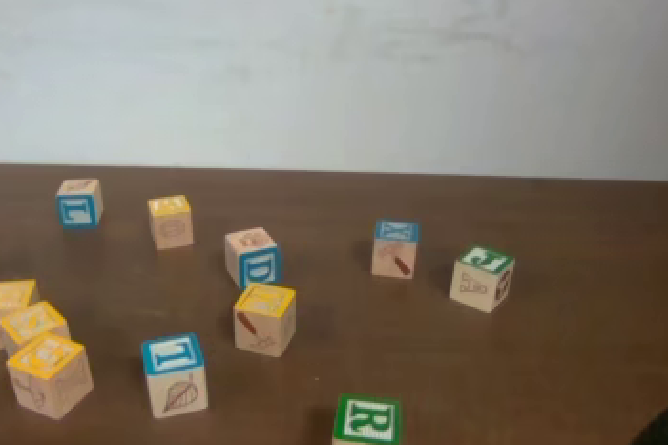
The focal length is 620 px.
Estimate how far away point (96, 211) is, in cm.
52.4
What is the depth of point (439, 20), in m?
0.543
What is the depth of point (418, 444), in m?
0.316
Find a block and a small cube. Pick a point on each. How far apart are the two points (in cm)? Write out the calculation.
Block: pixel (367, 430), depth ≈ 28.4 cm
Small cube: pixel (481, 277), depth ≈ 40.6 cm
Offset across the image ≈ 11.4 cm
Depth offset = 40.6 − 28.4 = 12.2 cm
Straight-line distance = √(offset across the image² + depth offset²) = √(11.4² + 12.2²) = 16.7 cm
